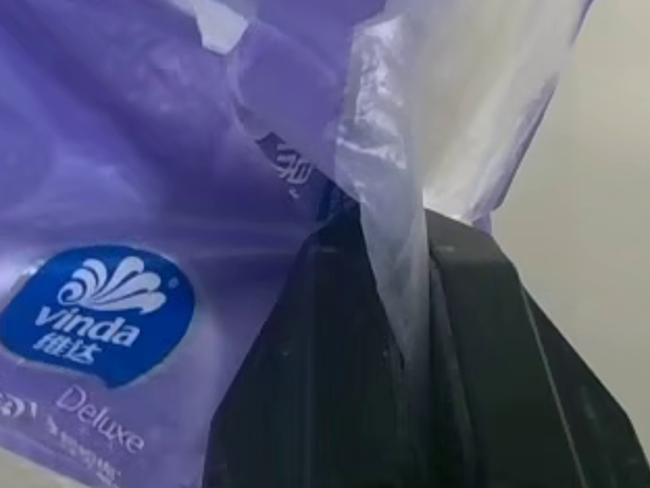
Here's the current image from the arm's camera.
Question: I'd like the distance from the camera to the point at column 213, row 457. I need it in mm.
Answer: 63

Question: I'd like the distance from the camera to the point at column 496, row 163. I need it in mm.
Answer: 116

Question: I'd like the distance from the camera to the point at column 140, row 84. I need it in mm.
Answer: 110

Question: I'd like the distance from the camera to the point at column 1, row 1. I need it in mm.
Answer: 115

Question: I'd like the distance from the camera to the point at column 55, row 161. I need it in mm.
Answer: 113

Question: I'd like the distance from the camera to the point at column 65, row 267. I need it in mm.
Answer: 111

